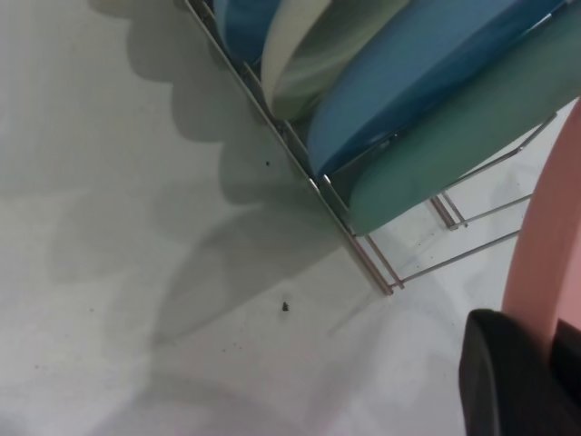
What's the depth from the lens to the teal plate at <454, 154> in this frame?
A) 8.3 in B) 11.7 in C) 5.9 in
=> A) 8.3 in
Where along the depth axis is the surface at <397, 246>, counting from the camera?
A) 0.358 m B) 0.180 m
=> A) 0.358 m
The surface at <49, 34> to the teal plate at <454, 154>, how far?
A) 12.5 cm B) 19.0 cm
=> B) 19.0 cm
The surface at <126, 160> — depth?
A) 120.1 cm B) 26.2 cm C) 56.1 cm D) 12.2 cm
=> B) 26.2 cm
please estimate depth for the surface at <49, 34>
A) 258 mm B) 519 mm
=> A) 258 mm
